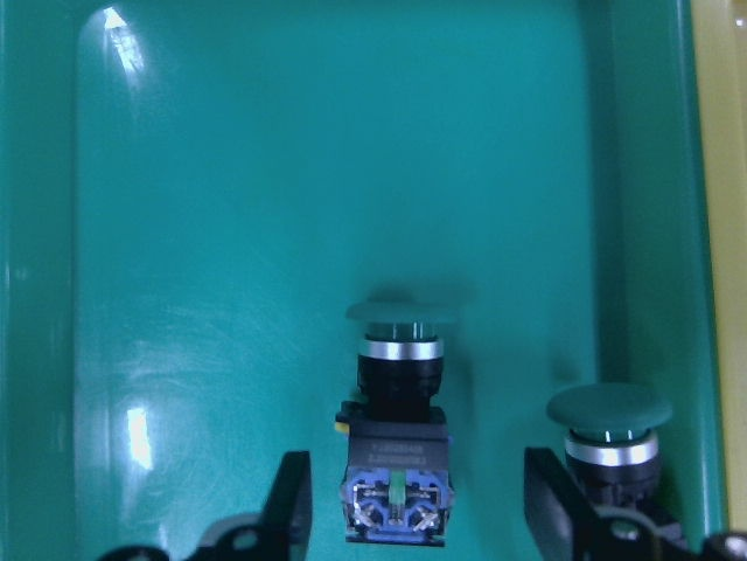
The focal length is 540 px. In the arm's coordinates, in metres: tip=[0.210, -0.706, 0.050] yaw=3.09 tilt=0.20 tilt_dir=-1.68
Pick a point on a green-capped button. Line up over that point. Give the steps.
Green-capped button: at (396, 449)
Where the gripper would land: (413, 468)
Gap right in the picture ≈ -0.005 m
Gap up in the picture ≈ 0.007 m
Picture right, in the arm's axes = (cos(yaw), sin(yaw)) = (cos(3.09), sin(3.09)) = (-0.999, 0.052)
Picture up, in the arm's axes = (-sin(yaw), cos(yaw)) = (-0.052, -0.999)
Move = gap right × picture right + gap up × picture up = -0.005 × (-0.999, 0.052) + 0.007 × (-0.052, -0.999) = (0.005, -0.007) m
Goal = tip + move = (0.210, -0.706) + (0.005, -0.007) = (0.215, -0.713) m
Length of the move = √(0.005² + (-0.007)²) = 0.009 m
Lined up before moving (within 0.02 m)? 0.009 < 0.02, so yes
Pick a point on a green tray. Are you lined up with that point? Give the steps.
Green tray: at (234, 233)
Where the gripper would land: (413, 468)
Gap right in the picture ≈ -0.065 m
Gap up in the picture ≈ 0.083 m
Picture right, in the arm's axes = (cos(yaw), sin(yaw)) = (cos(3.09), sin(3.09)) = (-0.999, 0.052)
Picture up, in the arm's axes = (-sin(yaw), cos(yaw)) = (-0.052, -0.999)
Move = gap right × picture right + gap up × picture up = -0.065 × (-0.999, 0.052) + 0.083 × (-0.052, -0.999) = (0.061, -0.086) m
Goal = tip + move = (0.210, -0.706) + (0.061, -0.086) = (0.271, -0.792) m
Length of the move = √(0.061² + (-0.086)²) = 0.105 m
Lined up (within 0.02 m)? 0.105 ≥ 0.02, so no
